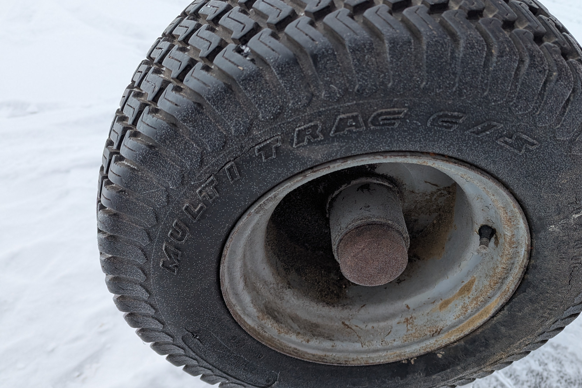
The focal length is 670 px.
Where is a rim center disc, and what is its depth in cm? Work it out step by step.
Location: (398, 307)
Opposite edges: (225, 298), (529, 232)
Apparent size = sqrt((529 - 225)^2 + (298 - 232)^2) = 311 px
Actual size ≈ 26.5 cm
Distance from the camera = focal length * actual size / apparent size = 670 * 26.5 / 311 = 57.1 cm
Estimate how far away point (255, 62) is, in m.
0.420
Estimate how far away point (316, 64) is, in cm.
41.0
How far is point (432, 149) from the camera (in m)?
0.437
